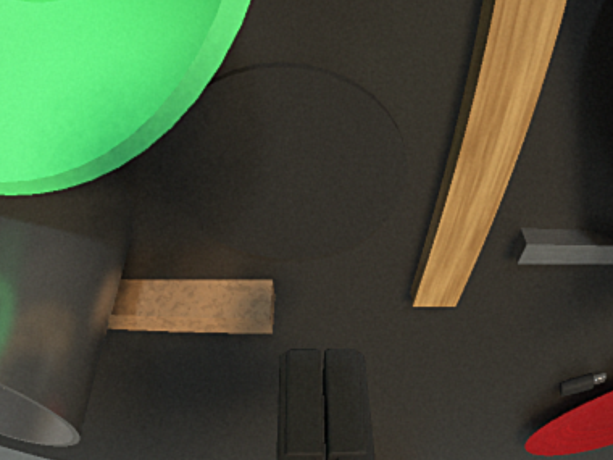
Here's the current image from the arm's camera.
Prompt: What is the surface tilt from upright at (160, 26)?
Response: Approximately 32°

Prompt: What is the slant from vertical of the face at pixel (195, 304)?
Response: Approximately 0°

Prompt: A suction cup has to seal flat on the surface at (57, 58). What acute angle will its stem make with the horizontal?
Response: Approximately 35°

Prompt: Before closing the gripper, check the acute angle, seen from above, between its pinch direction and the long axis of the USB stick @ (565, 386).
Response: Approximately 24°

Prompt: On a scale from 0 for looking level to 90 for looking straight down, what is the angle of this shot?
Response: Approximately 43°

